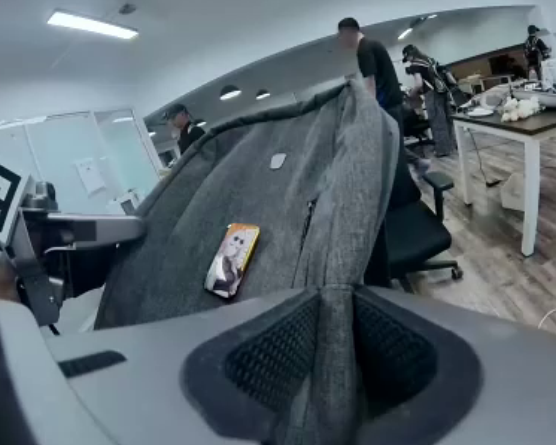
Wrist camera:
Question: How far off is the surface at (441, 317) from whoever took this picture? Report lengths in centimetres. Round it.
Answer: 7 centimetres

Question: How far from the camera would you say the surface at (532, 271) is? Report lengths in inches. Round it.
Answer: 30 inches

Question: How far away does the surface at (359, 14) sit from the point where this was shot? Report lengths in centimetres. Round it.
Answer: 252 centimetres

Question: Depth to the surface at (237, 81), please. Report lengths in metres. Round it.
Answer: 4.73 metres

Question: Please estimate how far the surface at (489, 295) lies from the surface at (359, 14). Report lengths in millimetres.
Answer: 4162 millimetres

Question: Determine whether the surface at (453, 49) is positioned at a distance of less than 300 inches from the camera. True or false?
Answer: true

